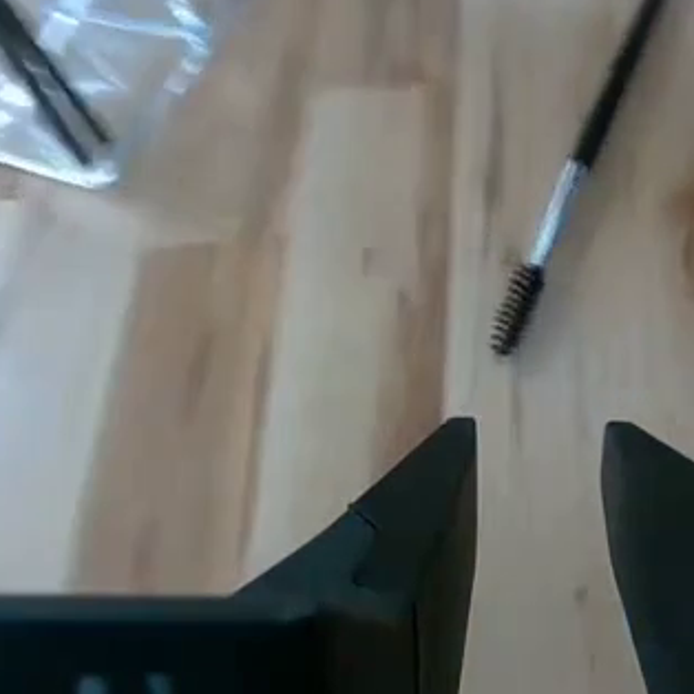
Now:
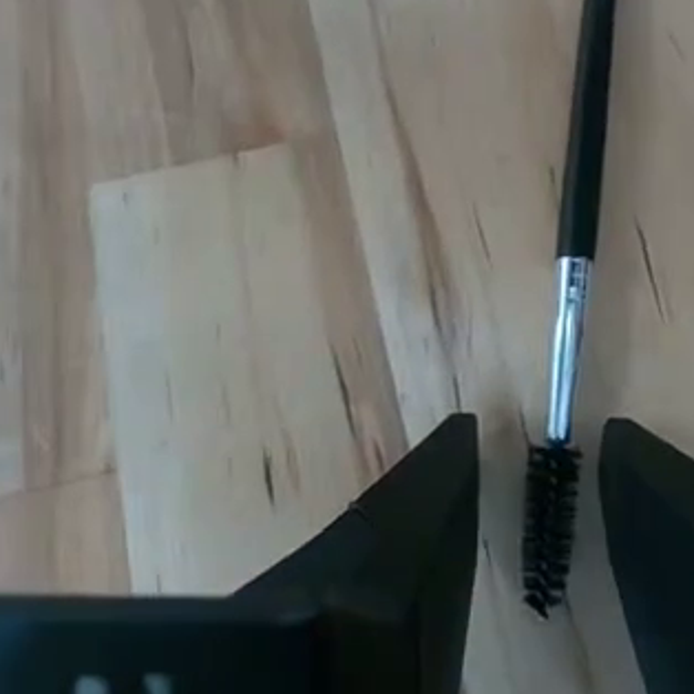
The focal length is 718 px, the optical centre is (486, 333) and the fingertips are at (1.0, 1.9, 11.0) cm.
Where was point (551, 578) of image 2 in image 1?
[510, 340]
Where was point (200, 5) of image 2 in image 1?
[397, 1]
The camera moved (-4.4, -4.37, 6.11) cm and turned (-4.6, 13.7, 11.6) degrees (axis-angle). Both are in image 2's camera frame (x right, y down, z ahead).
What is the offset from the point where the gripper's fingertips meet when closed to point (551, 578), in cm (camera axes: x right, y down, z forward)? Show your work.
In image 1: (510, 340)
Lens distortion: small
With the camera's turn undone = (510, 340) rotated by (4.6, -13.7, -11.6) degrees = (332, 295)
Shift in y = 295 − 578 = -283 px
Pixels from centre = 295 − 333 = -38 px
Depth = (focal length × move down − pixels from centre × move ahead) / shift = (718 × (-4.37) − (-38) × 6.11) / (-283) = (-3137.66 − (-232.18)) / (-283) = -2905.48 / (-283) = 10.3 cm
Right of the camera = (x − centre x) × depth / focal length = (551 − 486) × 10.3 / 718 = 0.9 cm
Down from the camera = (y − centre y) × depth / focal length = (578 − 333) × 10.3 / 718 = 3.5 cm
Offset = (right, down, depth) − fingertips = (0.9, 3.5, 10.3) − (1.0, 1.9, 11.0) = (-0.1, 1.6, -0.7) cm
Between the fingers? maybe
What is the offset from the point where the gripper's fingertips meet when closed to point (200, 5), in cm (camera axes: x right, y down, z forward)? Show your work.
In image 1: (397, 1)
Lens distortion: small
With the camera's turn undone = (397, 1) rotated by (4.6, -13.7, -11.6) degrees = (125, -54)
Shift in x = 125 − 200 = -75 px
Pixels from centre = 125 − 486 = -361 px
Depth = (focal length × move right − pixels from centre × move ahead) / shift = (718 × (-4.4) − (-361) × 6.11) / (-75) = (-3159.2 − (-2205.71)) / (-75) = -953.49 / (-75) = 12.7 cm
Right of the camera = (x − centre x) × depth / focal length = (200 − 486) × 12.7 / 718 = -5.1 cm
Down from the camera = (y − centre y) × depth / focal length = (5 − 333) × 12.7 / 718 = -5.8 cm
Offset = (right, down, depth) − fingertips = (-5.1, -5.8, 12.7) − (1.0, 1.9, 11.0) = (-6.1, -7.7, 1.7) cm
Between the fingers? no
